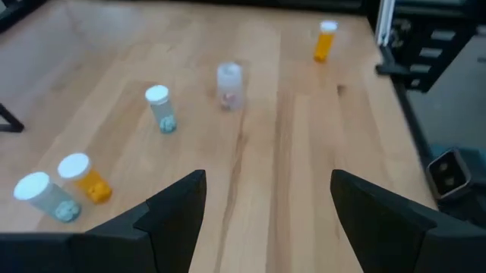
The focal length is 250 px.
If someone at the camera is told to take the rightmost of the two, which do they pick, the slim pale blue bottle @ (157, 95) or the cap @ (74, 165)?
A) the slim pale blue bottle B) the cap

A) the slim pale blue bottle

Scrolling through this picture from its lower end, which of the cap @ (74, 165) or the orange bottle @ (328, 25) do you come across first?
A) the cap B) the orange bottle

A) the cap

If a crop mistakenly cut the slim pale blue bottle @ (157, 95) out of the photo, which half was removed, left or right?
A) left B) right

A) left

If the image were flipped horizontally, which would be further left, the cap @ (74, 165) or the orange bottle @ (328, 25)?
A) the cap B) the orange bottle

B) the orange bottle

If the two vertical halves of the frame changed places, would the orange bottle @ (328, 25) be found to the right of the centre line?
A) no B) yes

A) no

